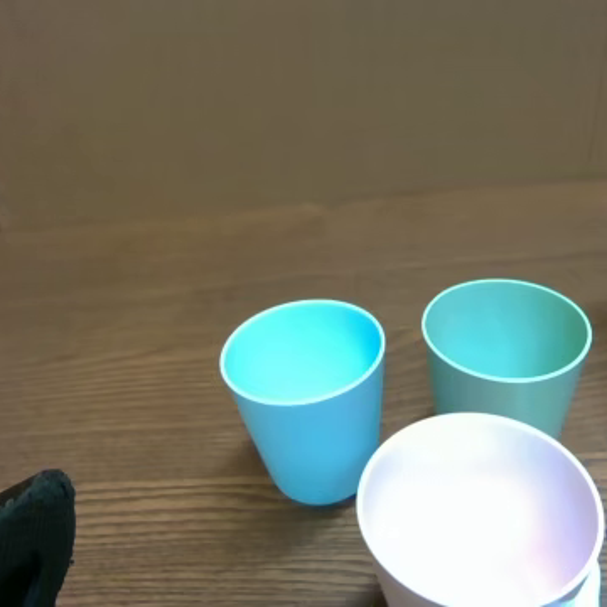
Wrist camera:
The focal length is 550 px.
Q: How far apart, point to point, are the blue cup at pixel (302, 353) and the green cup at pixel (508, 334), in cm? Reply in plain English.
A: Roughly 11.0 cm.
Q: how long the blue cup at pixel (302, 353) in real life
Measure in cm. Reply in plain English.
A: My estimate is 10.1 cm.
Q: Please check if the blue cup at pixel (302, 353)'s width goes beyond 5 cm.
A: Yes
